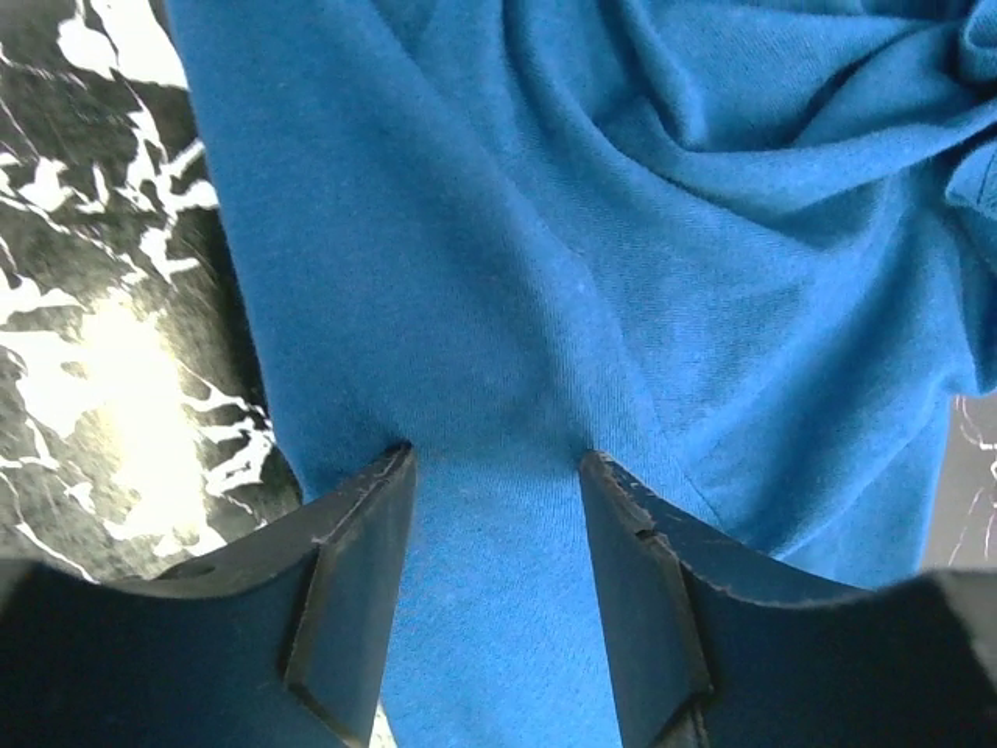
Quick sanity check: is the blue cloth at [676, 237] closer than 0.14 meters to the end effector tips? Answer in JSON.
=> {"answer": true}
